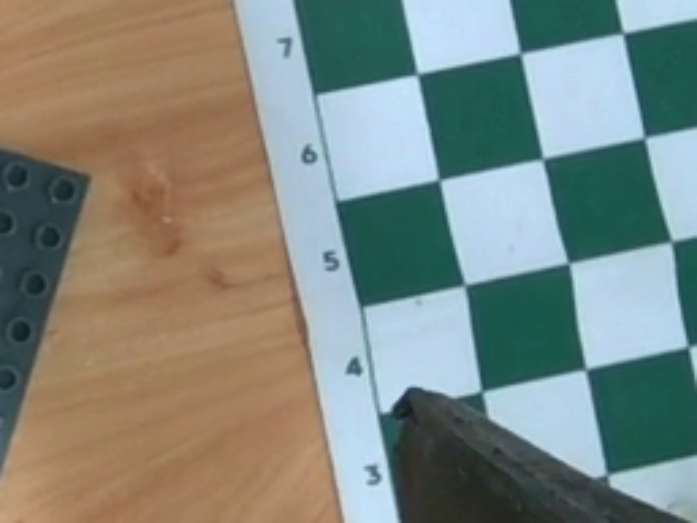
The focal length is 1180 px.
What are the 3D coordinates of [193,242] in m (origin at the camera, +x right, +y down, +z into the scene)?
(-0.053, -0.006, 0.398)

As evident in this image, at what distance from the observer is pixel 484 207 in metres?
0.423

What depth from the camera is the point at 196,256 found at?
1.306 ft

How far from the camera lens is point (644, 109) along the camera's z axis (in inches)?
17.34

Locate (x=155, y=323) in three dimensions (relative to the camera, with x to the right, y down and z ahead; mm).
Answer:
(-65, 21, 393)

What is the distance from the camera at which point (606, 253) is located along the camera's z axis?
1.422 ft

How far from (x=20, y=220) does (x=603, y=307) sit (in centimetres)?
20.2

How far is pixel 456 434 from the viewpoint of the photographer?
0.440 feet

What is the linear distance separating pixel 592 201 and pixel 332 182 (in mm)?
91

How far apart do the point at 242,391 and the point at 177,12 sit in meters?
0.131

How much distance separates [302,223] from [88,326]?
81 mm

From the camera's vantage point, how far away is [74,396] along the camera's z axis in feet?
1.263

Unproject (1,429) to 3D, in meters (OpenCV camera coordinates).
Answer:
(-0.112, 0.055, 0.369)

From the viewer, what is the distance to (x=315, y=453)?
15.98 inches

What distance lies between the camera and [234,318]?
40.0 centimetres

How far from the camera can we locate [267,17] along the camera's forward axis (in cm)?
40.7
